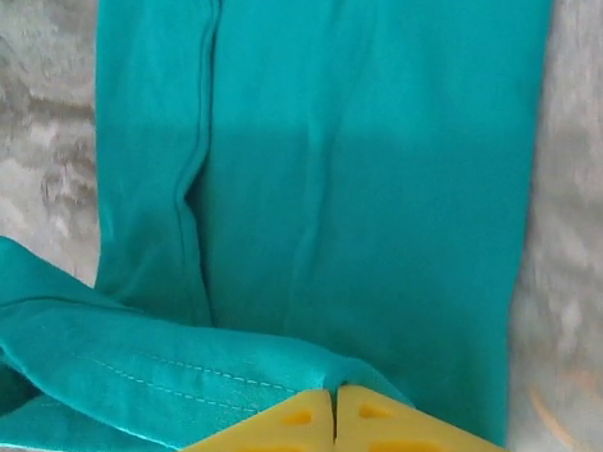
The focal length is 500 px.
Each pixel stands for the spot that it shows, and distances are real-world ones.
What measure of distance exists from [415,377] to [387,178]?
0.07 metres

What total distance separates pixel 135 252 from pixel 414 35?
0.572 feet

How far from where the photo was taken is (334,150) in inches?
7.71

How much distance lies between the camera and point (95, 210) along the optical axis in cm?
30.5

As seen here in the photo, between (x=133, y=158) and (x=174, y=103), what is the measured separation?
4.0cm

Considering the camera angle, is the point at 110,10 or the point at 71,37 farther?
the point at 71,37

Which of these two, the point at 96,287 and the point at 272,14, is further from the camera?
the point at 96,287

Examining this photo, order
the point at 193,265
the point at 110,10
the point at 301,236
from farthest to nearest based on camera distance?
the point at 110,10
the point at 193,265
the point at 301,236

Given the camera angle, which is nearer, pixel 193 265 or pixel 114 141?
pixel 193 265

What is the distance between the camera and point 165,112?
0.821 feet

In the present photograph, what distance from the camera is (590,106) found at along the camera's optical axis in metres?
0.14

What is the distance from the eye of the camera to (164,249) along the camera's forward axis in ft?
0.82

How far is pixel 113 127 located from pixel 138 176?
34 millimetres

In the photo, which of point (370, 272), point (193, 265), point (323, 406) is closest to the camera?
point (323, 406)

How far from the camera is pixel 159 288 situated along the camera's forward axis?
25.0cm

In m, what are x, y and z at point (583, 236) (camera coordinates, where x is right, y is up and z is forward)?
(0.084, -0.003, 0.145)

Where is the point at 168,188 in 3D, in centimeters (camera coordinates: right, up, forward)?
(-6.5, 1.8, 24.9)

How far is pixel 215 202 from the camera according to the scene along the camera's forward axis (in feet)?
0.78

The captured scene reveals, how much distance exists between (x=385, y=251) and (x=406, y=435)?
4.48 inches

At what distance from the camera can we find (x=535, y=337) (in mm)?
154

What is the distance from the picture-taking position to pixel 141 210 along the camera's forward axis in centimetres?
26.0

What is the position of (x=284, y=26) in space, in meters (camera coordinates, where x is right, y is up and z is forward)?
(-0.007, 0.085, 0.212)

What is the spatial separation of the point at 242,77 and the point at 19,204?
0.23 meters
